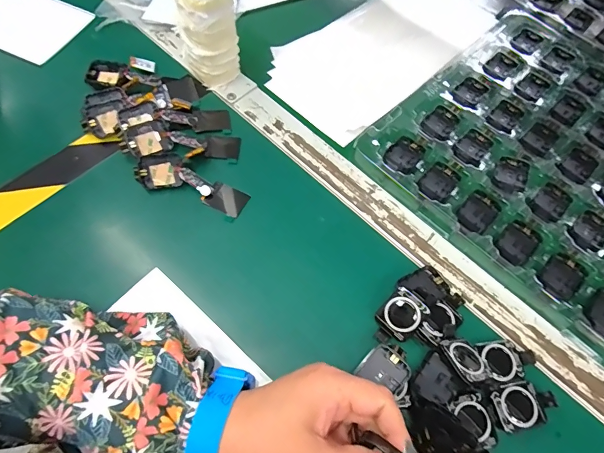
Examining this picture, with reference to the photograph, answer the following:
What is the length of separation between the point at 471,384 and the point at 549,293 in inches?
5.00

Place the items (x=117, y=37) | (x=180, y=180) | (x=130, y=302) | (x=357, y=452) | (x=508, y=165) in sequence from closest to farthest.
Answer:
(x=357, y=452)
(x=130, y=302)
(x=180, y=180)
(x=508, y=165)
(x=117, y=37)

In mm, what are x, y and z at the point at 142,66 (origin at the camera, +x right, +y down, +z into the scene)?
(-177, -178, 422)

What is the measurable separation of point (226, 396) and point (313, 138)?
0.889ft

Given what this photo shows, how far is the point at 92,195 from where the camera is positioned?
0.362m

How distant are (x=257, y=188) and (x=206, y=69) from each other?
14.6 cm

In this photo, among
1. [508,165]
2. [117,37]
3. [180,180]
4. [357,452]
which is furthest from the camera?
[117,37]

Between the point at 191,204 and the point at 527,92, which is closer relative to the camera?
the point at 191,204

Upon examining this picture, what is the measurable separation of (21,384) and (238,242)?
0.189m

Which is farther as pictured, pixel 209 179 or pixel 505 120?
pixel 505 120

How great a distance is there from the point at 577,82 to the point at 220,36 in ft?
1.394

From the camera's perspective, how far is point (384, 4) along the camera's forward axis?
51.4cm

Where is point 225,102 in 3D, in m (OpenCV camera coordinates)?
(-0.086, -0.138, 0.422)

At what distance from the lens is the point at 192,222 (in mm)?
362

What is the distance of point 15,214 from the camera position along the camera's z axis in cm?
34.9

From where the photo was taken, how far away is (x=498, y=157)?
403 millimetres

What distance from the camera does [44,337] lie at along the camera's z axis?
0.236 meters

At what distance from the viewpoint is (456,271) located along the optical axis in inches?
13.92

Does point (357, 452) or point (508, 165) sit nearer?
point (357, 452)

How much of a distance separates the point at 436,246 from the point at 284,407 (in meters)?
0.217

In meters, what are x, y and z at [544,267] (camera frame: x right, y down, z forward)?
(0.225, 0.038, 0.350)

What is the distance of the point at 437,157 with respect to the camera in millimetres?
397

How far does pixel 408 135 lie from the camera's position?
0.405m
